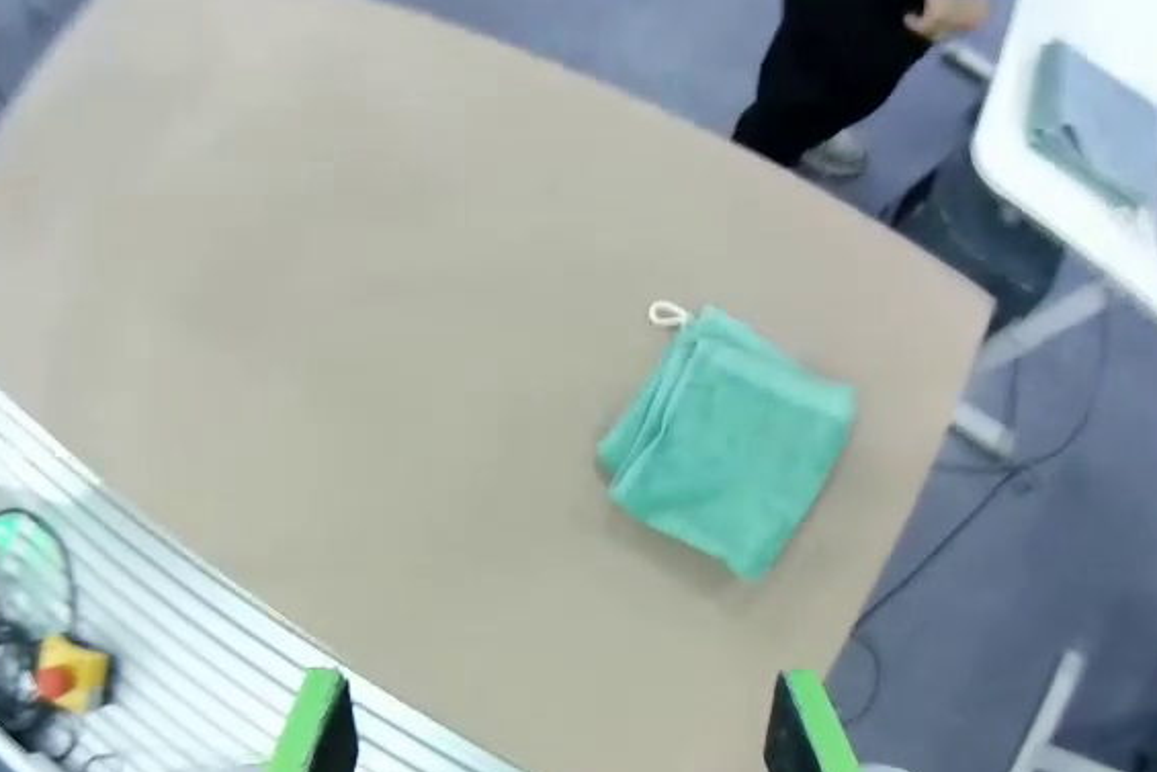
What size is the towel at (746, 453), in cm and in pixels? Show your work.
Real span ≈ 17.3 cm
Edge pixels: (638, 393), (817, 492)
Span in pixels = sqrt((817 - 638)^2 + (492 - 393)^2) = 205 px
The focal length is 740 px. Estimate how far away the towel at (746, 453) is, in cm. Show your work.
Depth = focal length * real span / span in pixels = 740 * 17.3 / 205 = 62.4 cm
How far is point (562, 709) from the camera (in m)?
0.609
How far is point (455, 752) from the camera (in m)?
0.740
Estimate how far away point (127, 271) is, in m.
0.672
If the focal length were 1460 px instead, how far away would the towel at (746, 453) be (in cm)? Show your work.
Depth = focal length * real span / span in pixels = 1460 * 17.3 / 205 = 123.2 cm
